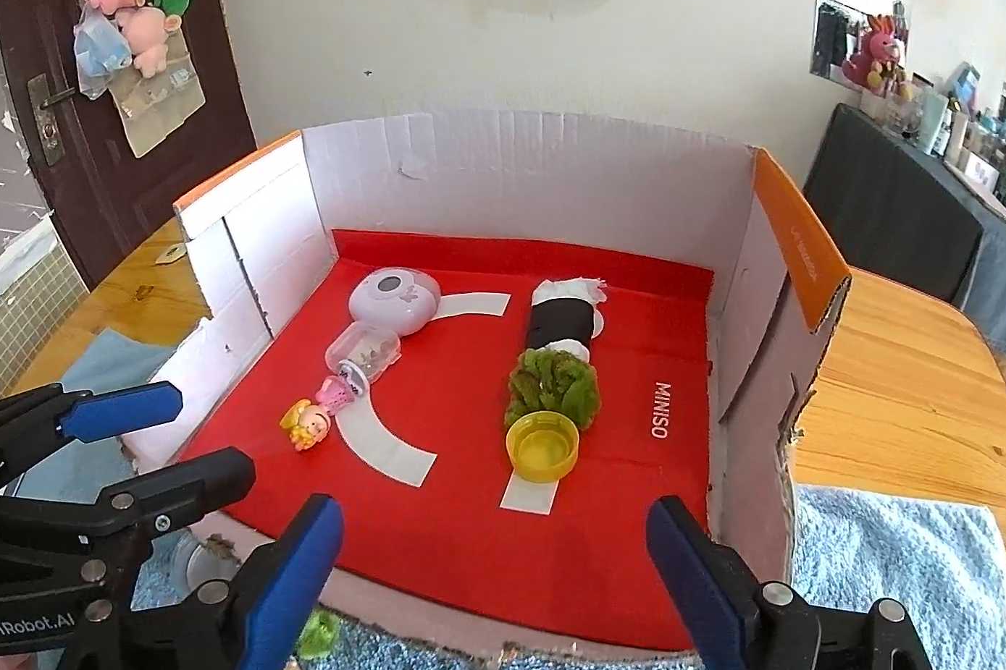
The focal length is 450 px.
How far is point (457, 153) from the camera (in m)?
0.24
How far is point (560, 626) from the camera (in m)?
0.14
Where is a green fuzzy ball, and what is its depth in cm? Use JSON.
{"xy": [550, 380], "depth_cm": 19.4}
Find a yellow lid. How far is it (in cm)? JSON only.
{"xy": [541, 439], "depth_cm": 19.2}
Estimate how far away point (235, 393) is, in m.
0.23
